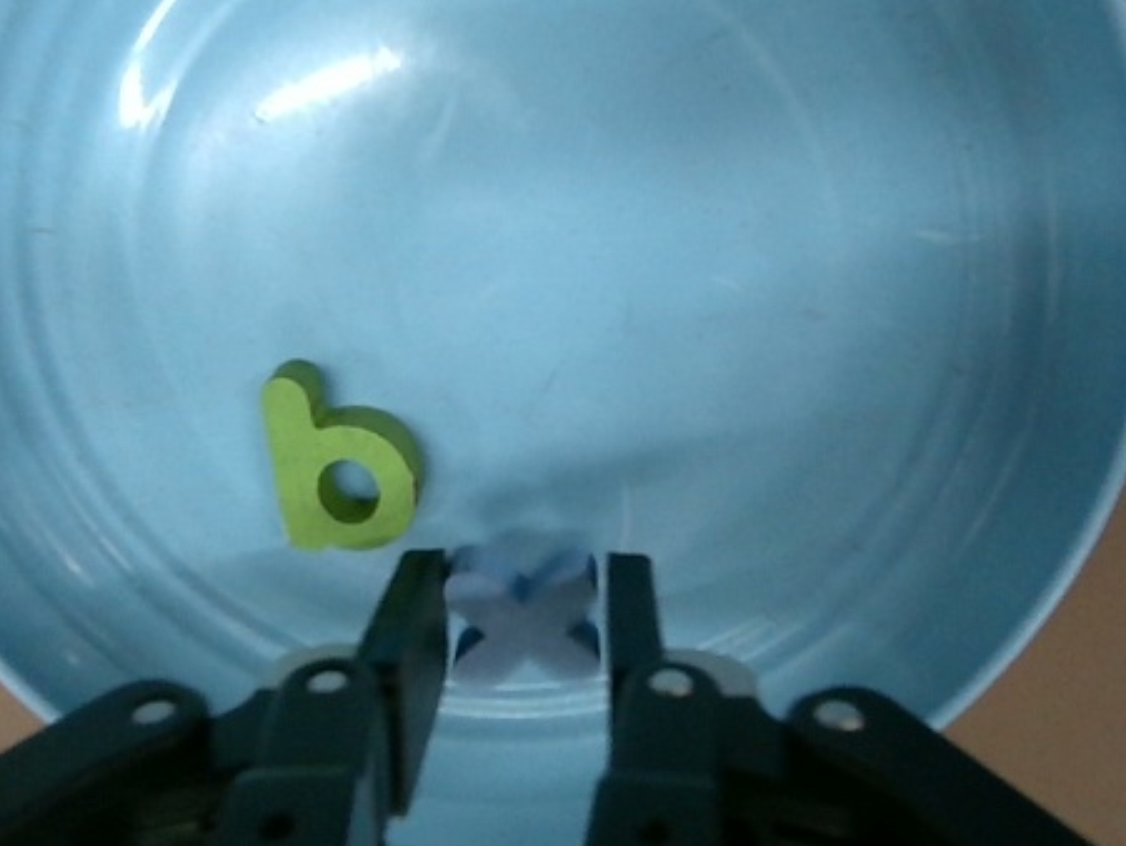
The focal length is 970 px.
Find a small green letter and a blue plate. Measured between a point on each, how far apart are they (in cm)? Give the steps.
Small green letter: at (311, 436), depth ≈ 16.1 cm
Blue plate: at (611, 61), depth ≈ 15.3 cm
Offset in the image plane ≈ 7.8 cm
Depth offset = 16.1 - 15.3 = 0.8 cm
Distance = √(offset in the image plane² + depth offset²) = √(7.8² + 0.8²) = 7.8 cm
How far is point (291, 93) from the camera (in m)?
0.156
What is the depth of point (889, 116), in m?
0.152
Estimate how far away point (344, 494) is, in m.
0.169
